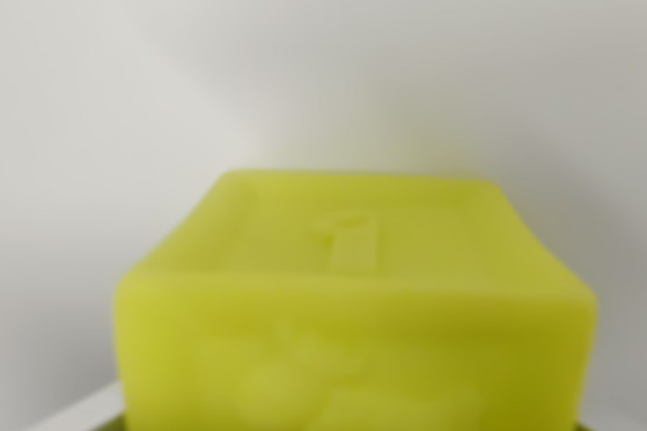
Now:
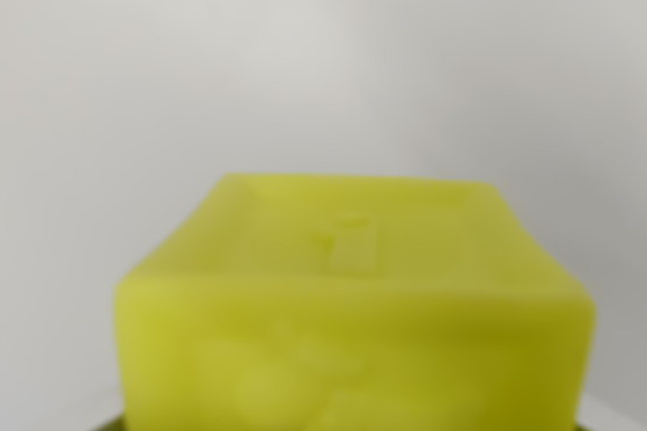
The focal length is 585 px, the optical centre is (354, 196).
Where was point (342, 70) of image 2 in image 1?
[329, 141]
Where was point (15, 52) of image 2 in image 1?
out of view
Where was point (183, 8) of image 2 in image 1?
out of view
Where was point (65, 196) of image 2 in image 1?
out of view
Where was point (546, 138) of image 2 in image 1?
out of view
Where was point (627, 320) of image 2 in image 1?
out of view
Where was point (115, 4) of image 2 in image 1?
out of view
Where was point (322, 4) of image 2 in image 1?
out of view
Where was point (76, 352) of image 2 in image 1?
out of view
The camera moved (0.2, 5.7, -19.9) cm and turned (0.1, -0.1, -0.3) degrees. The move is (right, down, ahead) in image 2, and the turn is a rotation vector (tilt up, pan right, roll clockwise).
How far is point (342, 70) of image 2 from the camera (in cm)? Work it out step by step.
In image 1: (329, 141)
Lens distortion: small
Corrected for the turn = (329, 141) rotated by (-0.1, 0.1, 0.3) degrees = (330, 142)
Parallax in y = 142 - 70 = 72 px
Pixels from centre = 142 - 196 = -54 px
Depth = (focal length * move down - pixels from centre * move ahead) / parallax = (585 * 5.7 - (-54) * (-19.9)) / 72 = (3334.5 - 1074.6) / 72 = 2259.9 / 72 = 31.4 cm
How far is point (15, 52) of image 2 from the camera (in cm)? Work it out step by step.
In image 1: out of view, so can't triangulate
Depth: about 31.1 cm
